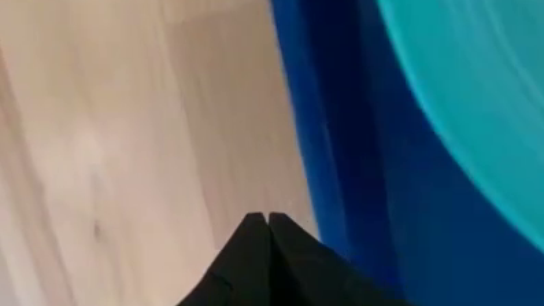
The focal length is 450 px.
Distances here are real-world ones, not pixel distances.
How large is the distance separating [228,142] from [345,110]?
0.06 metres

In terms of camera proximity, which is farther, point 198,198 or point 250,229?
point 198,198

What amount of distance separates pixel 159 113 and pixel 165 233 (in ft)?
0.19

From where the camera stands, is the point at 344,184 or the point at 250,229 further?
the point at 344,184

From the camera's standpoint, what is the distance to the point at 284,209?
0.18 m

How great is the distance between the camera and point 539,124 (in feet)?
0.41

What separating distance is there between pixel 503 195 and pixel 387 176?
0.118 ft

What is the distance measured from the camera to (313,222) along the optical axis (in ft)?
0.58

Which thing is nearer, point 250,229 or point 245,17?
point 250,229

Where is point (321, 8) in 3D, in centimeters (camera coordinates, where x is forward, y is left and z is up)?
(14.0, -1.5, 4.5)

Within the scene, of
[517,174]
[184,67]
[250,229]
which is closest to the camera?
[250,229]

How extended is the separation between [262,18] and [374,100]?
0.171 feet

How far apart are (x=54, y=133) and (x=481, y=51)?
0.19 metres

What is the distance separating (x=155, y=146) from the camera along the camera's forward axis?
0.20 m

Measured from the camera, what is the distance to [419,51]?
0.424ft

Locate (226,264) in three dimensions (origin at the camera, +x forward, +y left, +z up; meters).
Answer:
(0.077, 0.008, -0.019)

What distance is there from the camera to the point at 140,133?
0.648 feet

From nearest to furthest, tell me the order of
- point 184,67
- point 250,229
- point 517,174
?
1. point 250,229
2. point 517,174
3. point 184,67

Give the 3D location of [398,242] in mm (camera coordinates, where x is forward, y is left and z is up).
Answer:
(161, -44, -32)

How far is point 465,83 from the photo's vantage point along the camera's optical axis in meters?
0.13

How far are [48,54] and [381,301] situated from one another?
19.9 centimetres

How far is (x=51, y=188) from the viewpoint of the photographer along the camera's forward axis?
0.737 feet

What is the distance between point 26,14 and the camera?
0.20m
